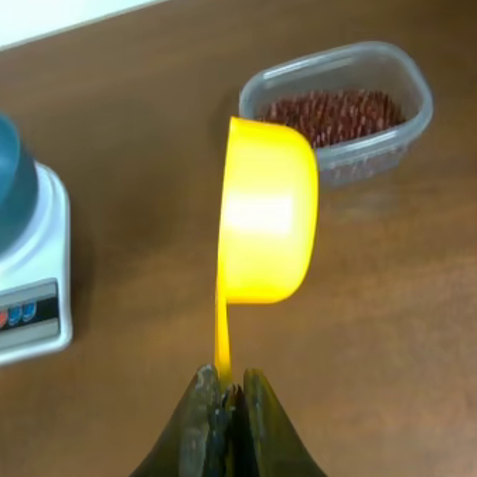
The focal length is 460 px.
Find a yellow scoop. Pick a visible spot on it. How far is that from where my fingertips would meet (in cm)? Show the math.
Where the fingertips would meet: at (235, 390), depth ≈ 9.5 cm
Yellow scoop: at (271, 187), depth ≈ 12.5 cm
Forward = object depth - fingertip depth = 12.5 - 9.5 = 3.0 cm
Right of the fingertips ≈ 0.9 cm
Down from the fingertips ≈ -4.4 cm
Straight-line distance = √(forward² + right² + down²) = √(3.0² + 0.9² + (-4.4)²) = 5.4 cm
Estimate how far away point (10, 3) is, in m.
0.63
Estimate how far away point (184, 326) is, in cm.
40.2
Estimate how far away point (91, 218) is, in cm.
48.2
